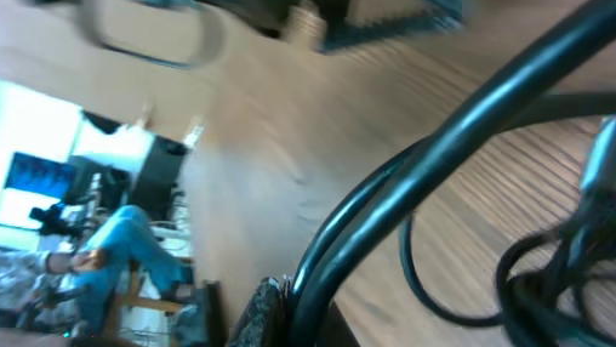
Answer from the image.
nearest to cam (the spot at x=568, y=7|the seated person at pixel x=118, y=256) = spot at x=568, y=7
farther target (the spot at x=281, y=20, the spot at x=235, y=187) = spot at x=235, y=187
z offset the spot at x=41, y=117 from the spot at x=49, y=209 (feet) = 3
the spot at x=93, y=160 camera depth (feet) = 11
